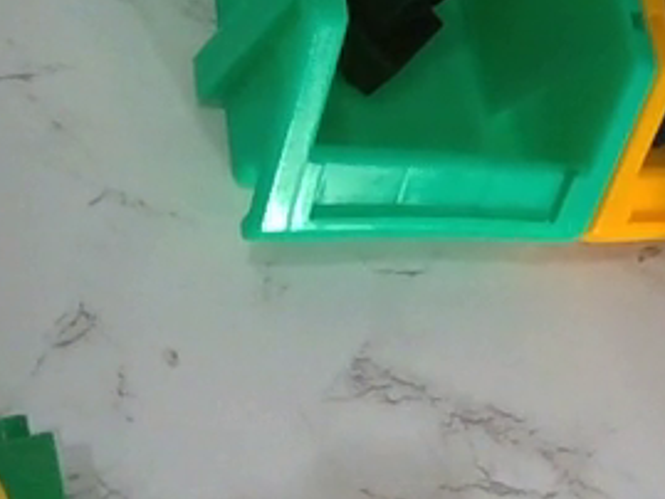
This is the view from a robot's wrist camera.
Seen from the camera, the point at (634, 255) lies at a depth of 37.4 centimeters.
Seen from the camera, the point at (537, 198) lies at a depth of 30.5 centimeters.
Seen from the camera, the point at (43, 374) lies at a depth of 25.8 centimeters.
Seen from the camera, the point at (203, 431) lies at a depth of 27.2 centimeters.
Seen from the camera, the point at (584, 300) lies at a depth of 35.4 centimeters.
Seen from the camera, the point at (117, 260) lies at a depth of 27.6 centimeters.
